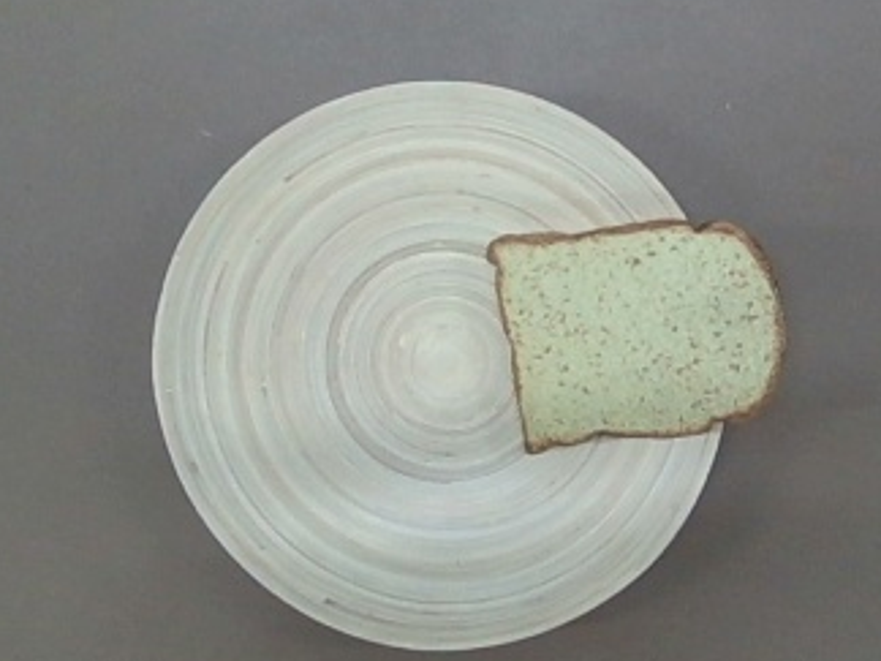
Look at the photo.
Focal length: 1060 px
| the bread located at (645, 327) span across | 13.7 cm |
